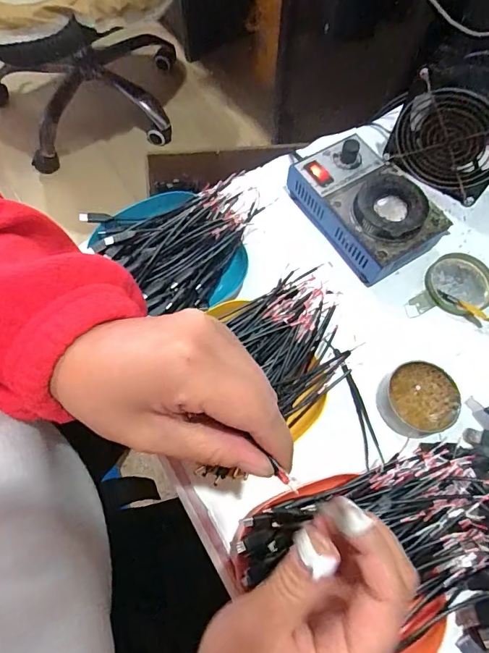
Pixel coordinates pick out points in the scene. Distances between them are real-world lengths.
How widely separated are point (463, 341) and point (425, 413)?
9.3 cm

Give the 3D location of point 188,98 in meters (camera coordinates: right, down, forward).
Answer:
(-0.155, -0.630, 1.211)

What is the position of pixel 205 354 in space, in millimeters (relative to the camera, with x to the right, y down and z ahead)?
(-17, 12, 186)

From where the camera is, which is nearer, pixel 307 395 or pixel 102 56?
pixel 307 395

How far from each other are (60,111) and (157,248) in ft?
3.325

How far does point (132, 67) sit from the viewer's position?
4.034 ft

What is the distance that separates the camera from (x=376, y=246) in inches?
16.58

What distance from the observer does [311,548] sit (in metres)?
0.191

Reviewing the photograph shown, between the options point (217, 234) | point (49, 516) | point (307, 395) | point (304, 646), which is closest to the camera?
point (304, 646)

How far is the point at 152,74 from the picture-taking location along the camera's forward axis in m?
1.258

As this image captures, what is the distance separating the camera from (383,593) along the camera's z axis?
0.610 ft

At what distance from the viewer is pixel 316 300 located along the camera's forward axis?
386 mm

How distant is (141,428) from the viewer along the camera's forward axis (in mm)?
198

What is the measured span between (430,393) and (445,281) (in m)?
0.127

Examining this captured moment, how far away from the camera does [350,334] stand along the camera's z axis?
15.39 inches

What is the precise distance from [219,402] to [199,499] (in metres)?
0.218

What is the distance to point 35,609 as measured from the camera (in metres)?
0.220

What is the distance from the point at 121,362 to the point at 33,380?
4.8cm

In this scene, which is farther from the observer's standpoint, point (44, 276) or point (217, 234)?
point (217, 234)

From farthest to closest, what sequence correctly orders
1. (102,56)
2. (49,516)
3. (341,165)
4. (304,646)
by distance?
(102,56)
(341,165)
(49,516)
(304,646)

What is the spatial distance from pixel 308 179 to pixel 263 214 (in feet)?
0.188

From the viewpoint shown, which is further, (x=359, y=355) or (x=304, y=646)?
(x=359, y=355)

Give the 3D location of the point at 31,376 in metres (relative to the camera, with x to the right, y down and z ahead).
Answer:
(-0.099, 0.023, 0.204)
